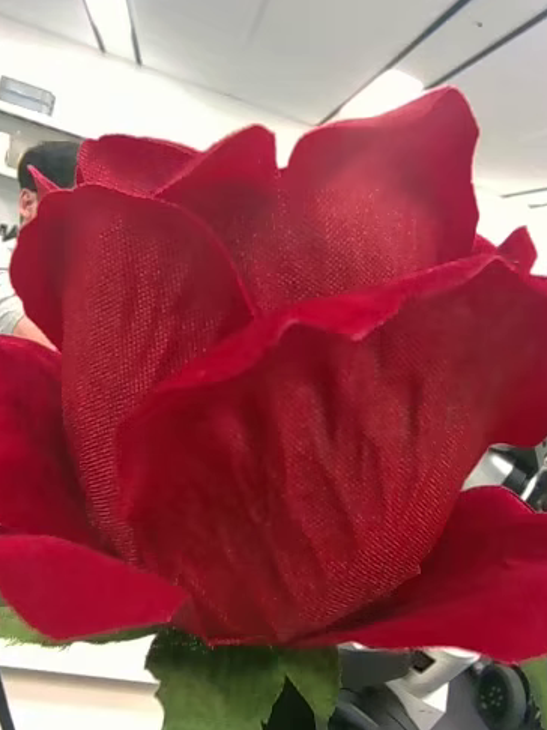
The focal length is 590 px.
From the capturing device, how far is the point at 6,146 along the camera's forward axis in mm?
4767

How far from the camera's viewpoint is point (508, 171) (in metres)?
4.998

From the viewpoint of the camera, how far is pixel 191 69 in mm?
4807

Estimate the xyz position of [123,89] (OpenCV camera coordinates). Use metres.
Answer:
(-1.262, -2.330, 4.965)

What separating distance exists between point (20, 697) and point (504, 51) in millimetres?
3917

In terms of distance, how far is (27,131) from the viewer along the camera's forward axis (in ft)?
15.733

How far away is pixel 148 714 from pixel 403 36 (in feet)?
12.874

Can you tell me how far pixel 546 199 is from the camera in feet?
17.312

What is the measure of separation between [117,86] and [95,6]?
79.5 cm

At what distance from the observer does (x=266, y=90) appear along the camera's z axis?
481.2 centimetres

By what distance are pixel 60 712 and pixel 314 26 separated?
4.048 metres

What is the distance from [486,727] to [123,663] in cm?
192.3

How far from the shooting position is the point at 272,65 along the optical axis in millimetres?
4365

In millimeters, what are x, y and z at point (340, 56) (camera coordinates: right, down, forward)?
(444, -2064, 3990)

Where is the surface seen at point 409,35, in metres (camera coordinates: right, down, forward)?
(0.806, -1.963, 3.564)

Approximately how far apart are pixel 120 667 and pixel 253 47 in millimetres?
4397

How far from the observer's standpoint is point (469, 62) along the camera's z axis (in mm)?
3650

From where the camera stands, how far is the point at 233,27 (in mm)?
3990
